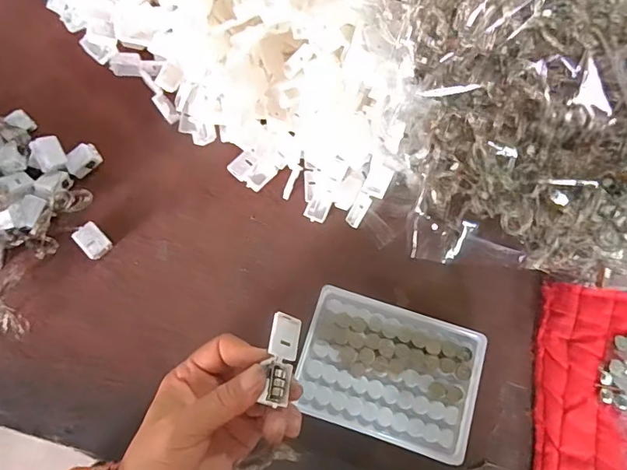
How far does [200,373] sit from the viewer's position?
0.309m

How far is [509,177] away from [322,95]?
16.2cm

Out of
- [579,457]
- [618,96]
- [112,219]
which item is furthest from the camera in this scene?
[112,219]

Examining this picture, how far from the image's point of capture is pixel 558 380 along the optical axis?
363mm

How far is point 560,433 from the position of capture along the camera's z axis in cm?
35.1

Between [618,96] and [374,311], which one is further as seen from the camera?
[374,311]

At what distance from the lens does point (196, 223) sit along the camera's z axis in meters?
0.405

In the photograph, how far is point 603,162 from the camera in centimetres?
32.5

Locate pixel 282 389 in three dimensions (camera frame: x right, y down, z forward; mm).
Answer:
(-19, 94, 288)

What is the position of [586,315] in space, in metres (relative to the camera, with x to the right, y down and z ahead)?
(0.218, 0.064, 0.378)

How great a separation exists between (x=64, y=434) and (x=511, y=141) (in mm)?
394

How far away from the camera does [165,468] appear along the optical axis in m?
0.267

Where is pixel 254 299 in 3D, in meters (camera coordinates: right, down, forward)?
(-0.047, 0.052, 0.380)

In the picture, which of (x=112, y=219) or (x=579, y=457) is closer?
(x=579, y=457)

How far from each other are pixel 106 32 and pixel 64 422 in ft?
1.102

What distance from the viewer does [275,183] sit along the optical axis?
40.9 cm

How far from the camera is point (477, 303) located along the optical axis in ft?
1.270

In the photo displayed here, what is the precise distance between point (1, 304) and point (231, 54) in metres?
0.268

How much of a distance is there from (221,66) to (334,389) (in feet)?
0.904

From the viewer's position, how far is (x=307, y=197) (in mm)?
407

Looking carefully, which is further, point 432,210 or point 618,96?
point 432,210

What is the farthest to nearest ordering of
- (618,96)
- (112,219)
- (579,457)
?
(112,219), (579,457), (618,96)

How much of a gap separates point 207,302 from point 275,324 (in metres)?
0.103
